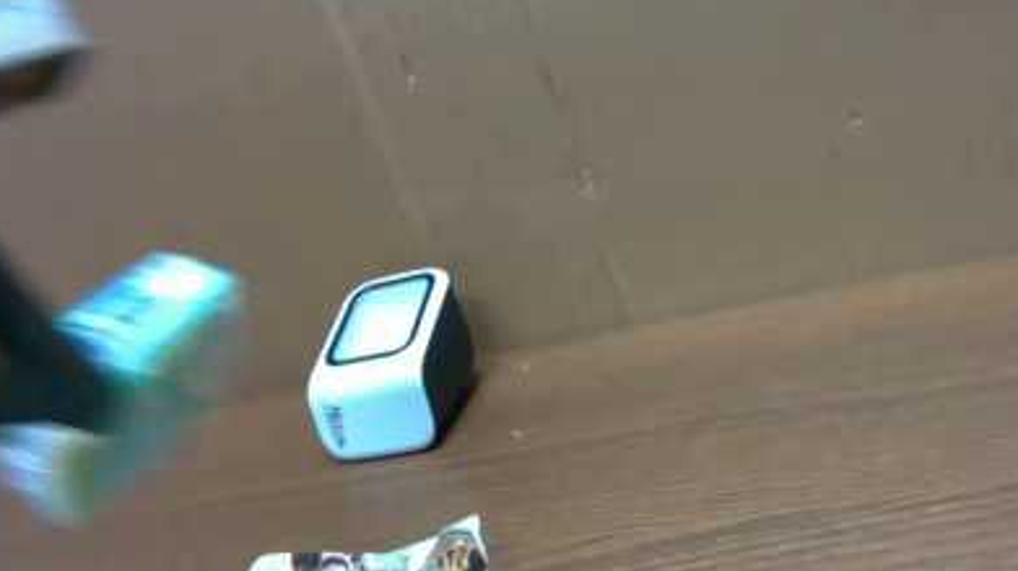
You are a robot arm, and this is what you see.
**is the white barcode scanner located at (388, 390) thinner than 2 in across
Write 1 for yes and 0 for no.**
0

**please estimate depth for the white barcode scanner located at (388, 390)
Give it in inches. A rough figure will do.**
The white barcode scanner located at (388, 390) sits about 22 in away.

